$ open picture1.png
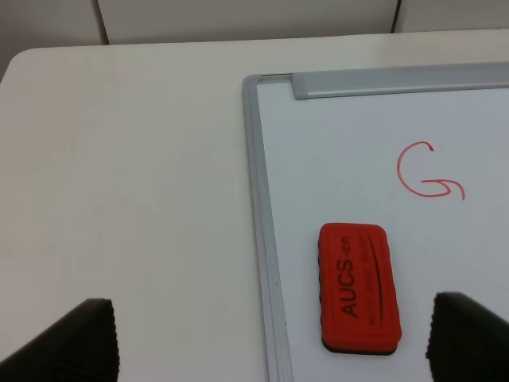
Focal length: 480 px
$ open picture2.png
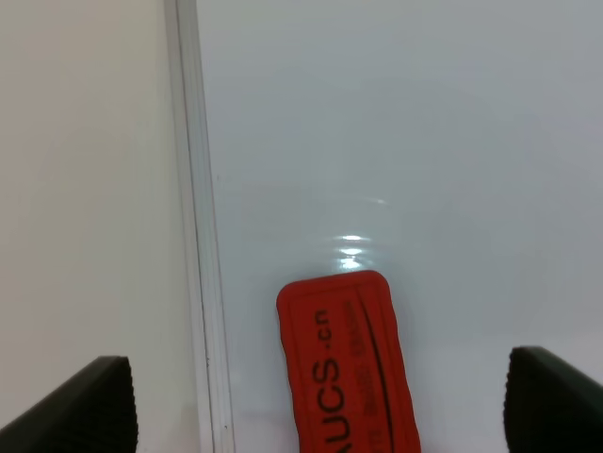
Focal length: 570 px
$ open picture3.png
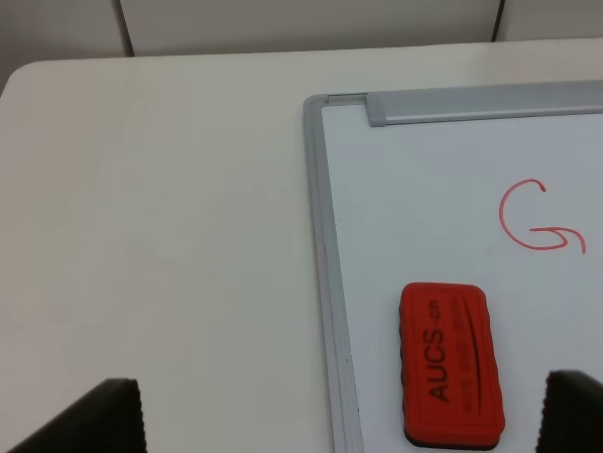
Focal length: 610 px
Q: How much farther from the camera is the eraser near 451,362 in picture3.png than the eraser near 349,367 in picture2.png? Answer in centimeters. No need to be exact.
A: 11 cm
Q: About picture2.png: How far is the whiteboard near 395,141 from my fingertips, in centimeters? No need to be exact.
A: around 20 cm
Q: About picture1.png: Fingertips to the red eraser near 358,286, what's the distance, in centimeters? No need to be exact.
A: around 26 cm
